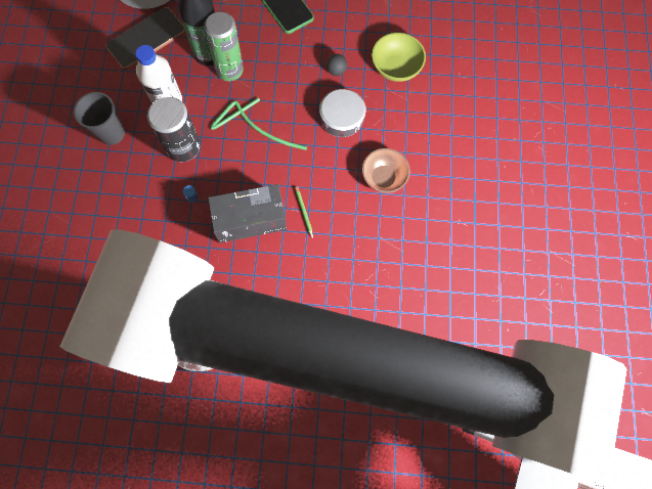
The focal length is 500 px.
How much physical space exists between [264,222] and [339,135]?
0.774ft

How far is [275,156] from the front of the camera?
924mm

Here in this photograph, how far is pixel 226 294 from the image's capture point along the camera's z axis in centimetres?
38.4

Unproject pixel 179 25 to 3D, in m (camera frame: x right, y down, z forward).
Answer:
(-0.291, -0.436, 0.976)

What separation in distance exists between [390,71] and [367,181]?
0.816 feet

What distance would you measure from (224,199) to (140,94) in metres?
0.31

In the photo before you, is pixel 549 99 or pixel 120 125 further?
pixel 549 99

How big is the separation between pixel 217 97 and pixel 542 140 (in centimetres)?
61.9

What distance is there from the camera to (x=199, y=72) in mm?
960

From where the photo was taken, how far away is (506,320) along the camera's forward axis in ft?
2.85

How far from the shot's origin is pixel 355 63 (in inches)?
38.68

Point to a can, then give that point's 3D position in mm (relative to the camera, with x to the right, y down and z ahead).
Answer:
[174,128], at (-246, -189, 796)

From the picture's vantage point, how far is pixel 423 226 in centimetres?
90.4

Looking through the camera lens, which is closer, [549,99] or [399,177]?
[399,177]

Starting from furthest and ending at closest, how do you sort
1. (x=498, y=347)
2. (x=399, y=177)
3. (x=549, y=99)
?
(x=549, y=99), (x=399, y=177), (x=498, y=347)

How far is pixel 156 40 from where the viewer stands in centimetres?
96.4

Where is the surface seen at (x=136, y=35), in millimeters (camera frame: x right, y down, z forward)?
(-374, -413, 965)

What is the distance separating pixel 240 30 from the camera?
0.99m

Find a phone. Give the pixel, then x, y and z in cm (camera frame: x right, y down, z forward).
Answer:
[145,33], at (-35.6, -41.8, 96.7)

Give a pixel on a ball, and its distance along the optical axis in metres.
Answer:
[337,64], 0.938 metres
